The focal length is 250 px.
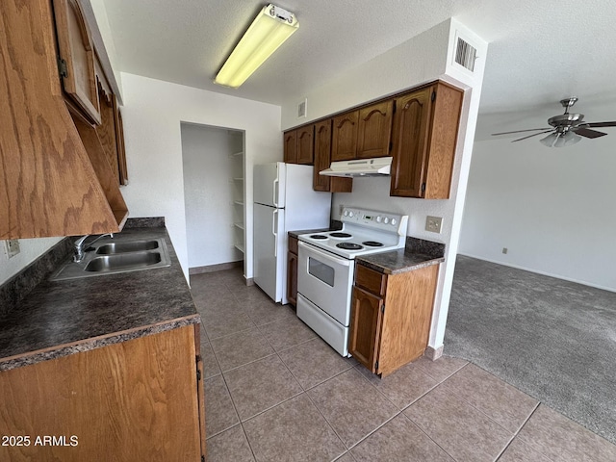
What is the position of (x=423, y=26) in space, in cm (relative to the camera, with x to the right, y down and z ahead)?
(75, -133, 163)

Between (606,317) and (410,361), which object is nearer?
(410,361)

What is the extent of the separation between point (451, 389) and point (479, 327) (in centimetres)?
112

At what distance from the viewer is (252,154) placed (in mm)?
3283

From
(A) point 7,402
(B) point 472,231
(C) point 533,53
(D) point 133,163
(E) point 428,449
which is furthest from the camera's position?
(B) point 472,231

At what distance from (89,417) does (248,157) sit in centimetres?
288

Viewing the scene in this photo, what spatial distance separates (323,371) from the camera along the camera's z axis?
1.98 meters

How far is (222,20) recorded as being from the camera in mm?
1648

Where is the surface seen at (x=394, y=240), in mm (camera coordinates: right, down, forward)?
(785, 83, 2285)

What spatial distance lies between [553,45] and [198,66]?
2793 millimetres

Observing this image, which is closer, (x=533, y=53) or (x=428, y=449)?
(x=428, y=449)

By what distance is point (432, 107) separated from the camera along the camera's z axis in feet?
5.56

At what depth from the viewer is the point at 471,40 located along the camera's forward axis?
1681 millimetres

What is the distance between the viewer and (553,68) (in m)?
2.10

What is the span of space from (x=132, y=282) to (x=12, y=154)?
30.1 inches

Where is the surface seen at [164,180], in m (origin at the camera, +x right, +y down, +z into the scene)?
(-1.60, -0.56, 2.79)

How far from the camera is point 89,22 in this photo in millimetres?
1232

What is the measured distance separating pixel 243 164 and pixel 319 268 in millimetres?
1949

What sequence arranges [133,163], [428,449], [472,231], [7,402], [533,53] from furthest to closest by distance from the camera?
[472,231] → [133,163] → [533,53] → [428,449] → [7,402]

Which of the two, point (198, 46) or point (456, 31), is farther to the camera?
point (198, 46)

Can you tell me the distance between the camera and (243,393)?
1742mm

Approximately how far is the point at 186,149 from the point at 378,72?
9.16 ft

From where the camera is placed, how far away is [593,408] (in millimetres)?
1708
